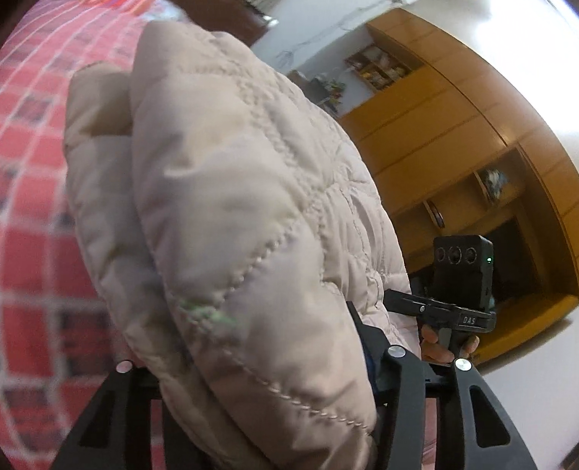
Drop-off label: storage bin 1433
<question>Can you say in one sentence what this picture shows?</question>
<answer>A pale, padded piece of fabric with stitched seams is held up close to my black gripper, with a red checked surface and wooden furniture behind it.</answer>
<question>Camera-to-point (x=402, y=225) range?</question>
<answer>5.4 feet.</answer>
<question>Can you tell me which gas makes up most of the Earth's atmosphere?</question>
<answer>Nitrogen makes up most of the Earth's atmosphere.</answer>
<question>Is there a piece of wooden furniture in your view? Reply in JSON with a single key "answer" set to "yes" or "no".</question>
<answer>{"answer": "yes"}</answer>
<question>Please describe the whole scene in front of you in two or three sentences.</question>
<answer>A puffy, light-coloured fabric item with stitched seams fills the middle of my view, close to my black gripper. Behind it on the left is a red checked cloth surface, and on the right is a tall piece of brown wooden furniture with open shelves against a pale wall. The room looks tilted from my angle, and part of a person's hand shows near the gripper.</answer>
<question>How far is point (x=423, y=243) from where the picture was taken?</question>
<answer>5.2 feet.</answer>
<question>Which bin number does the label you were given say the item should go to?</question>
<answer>The label says bin 1433.</answer>
